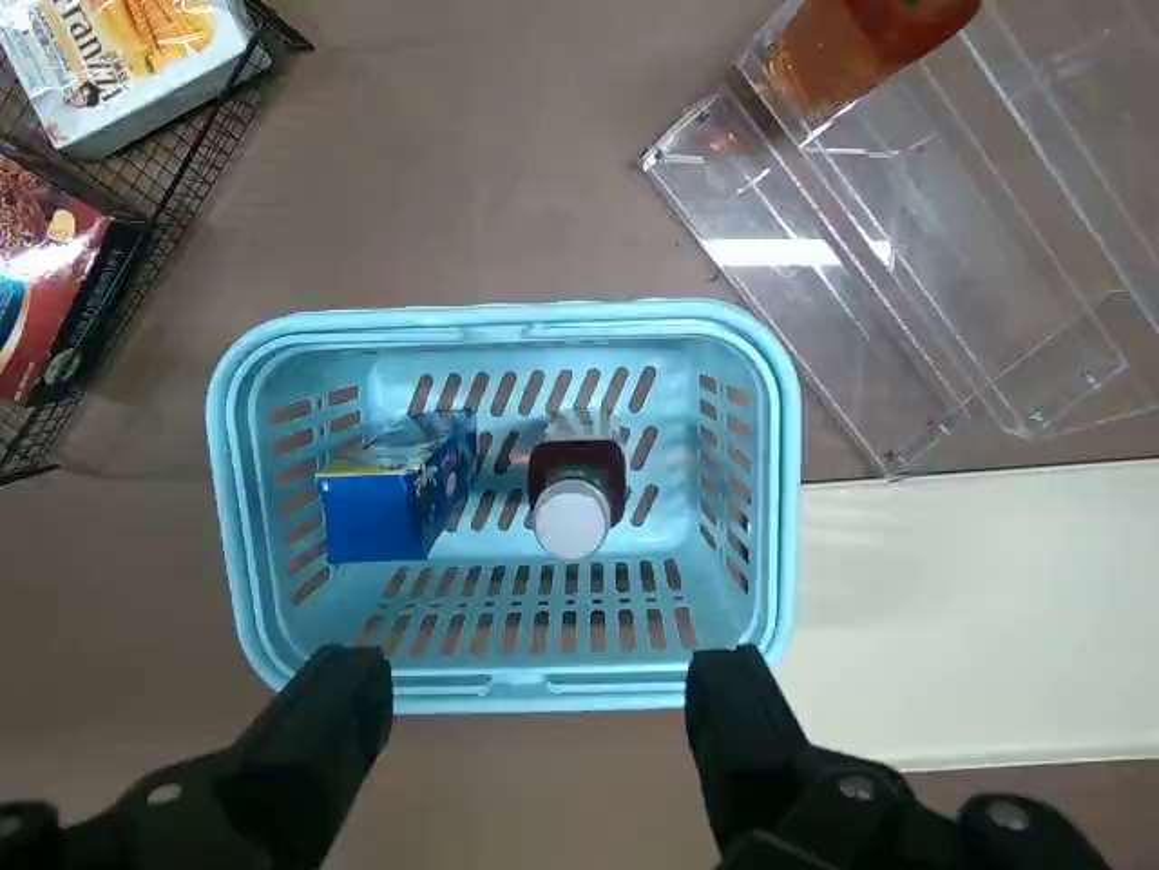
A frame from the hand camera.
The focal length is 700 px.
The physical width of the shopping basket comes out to 32 centimeters.
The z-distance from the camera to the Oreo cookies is 38 centimeters.
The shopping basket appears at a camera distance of 42 centimeters.
